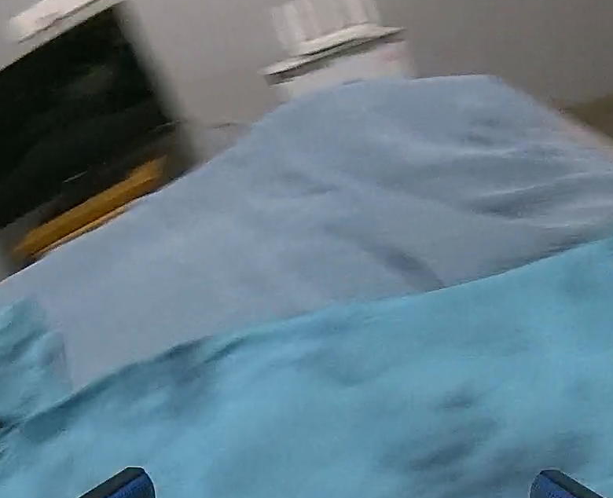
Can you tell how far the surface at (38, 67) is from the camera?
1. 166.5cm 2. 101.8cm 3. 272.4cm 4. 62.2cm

1. 166.5cm

